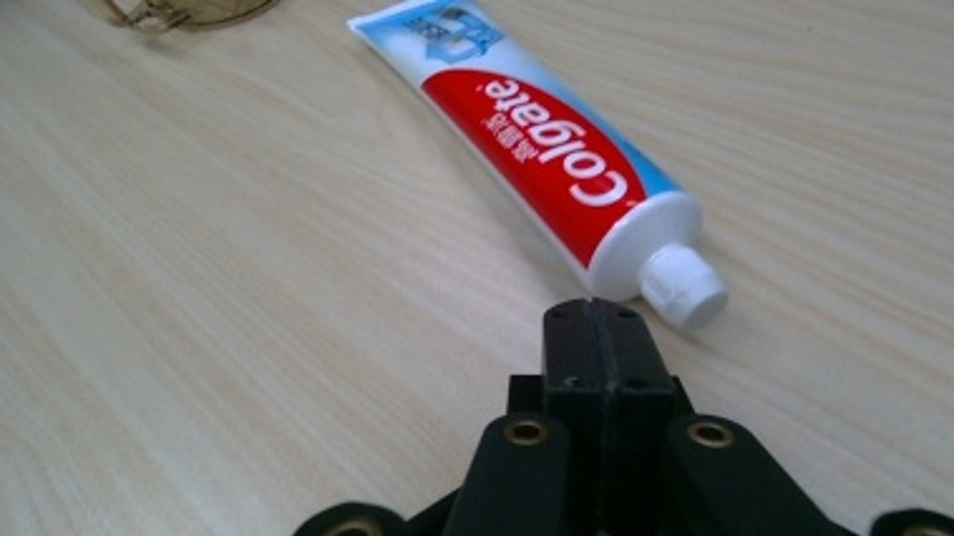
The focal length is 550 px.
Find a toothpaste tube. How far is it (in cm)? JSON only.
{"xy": [610, 207], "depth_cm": 14.0}
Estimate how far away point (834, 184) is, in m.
0.185
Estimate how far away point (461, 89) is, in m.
0.186
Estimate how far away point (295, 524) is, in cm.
13.8
